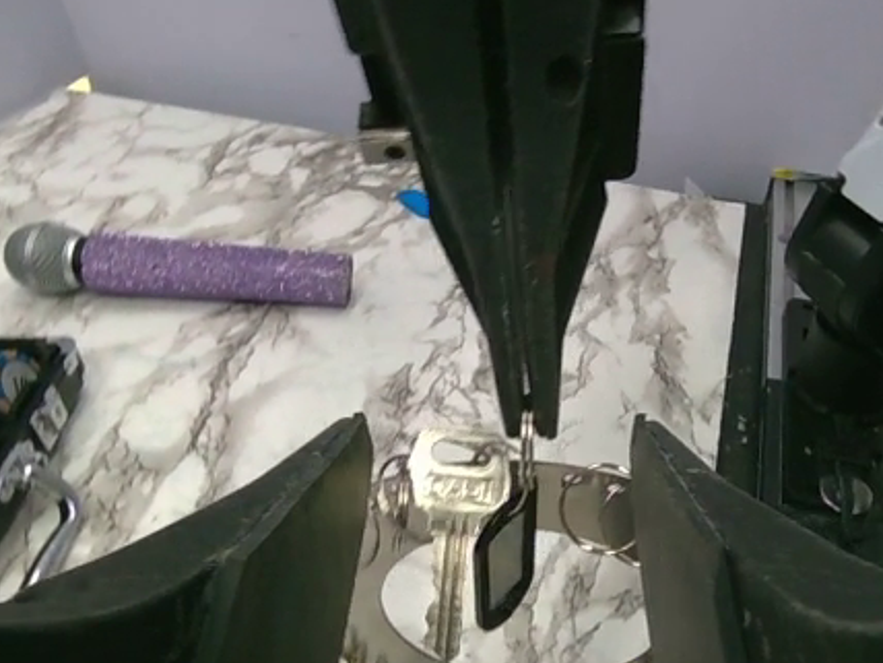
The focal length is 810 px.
If the image were flipped top to bottom before planning, on which side, left or right, would the purple microphone appear? Answer: left
If the purple microphone were moved to exactly where the silver key at 456,465 is, would it look smaller in the photo? Answer: no
If a printed copy of the photo were rotated by 180 degrees twice, where would the purple microphone be, left or right? Answer: left
With image rows numbered from the top starting at zero, is the row number of the black tag at 508,538 smaller than that of the purple microphone? Answer: no
Ranked by vertical place in the image, with rank 1 nearest the top edge, which of the purple microphone or the silver key at 456,465 has the lower-numbered rank? Answer: the purple microphone
